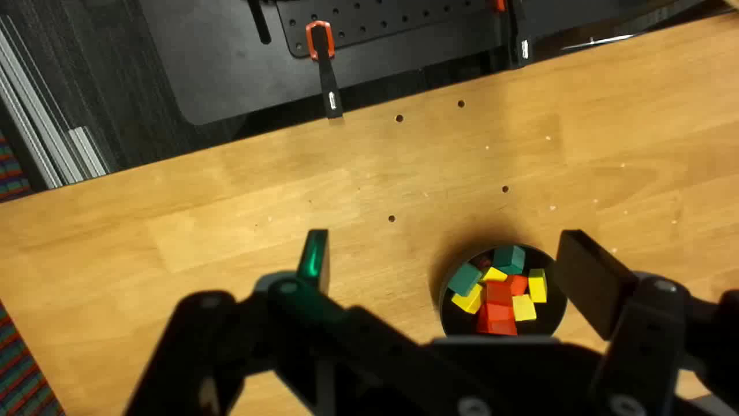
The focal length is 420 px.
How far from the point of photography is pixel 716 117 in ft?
1.867

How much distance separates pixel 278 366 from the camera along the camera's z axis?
0.116m

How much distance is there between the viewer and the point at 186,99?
0.504 metres

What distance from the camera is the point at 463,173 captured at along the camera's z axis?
0.559 m

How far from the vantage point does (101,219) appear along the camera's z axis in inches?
21.15

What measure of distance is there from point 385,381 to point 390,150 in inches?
18.85

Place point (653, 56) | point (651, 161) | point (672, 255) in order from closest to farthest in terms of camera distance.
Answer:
1. point (653, 56)
2. point (651, 161)
3. point (672, 255)

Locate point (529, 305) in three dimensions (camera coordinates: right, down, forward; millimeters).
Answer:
(217, 130, 580)

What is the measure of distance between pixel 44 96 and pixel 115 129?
18.1 centimetres

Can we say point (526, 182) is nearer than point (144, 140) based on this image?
Yes

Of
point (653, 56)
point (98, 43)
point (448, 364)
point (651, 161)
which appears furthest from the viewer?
point (98, 43)

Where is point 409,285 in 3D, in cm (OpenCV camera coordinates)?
(5.4, 10.5, 59.6)

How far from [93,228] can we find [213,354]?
0.552m

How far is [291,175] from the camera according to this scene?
0.541 meters

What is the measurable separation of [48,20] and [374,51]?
1.148m

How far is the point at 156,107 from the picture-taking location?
125.4cm

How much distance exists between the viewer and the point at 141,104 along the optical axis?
49.04 inches

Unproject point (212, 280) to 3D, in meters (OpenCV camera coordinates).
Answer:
(-0.214, 0.094, 0.570)

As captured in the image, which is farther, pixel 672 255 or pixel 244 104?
pixel 672 255

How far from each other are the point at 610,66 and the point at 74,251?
2.378ft

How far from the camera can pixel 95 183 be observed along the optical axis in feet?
1.722

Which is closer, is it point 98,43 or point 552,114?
point 552,114

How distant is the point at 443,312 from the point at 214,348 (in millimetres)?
546
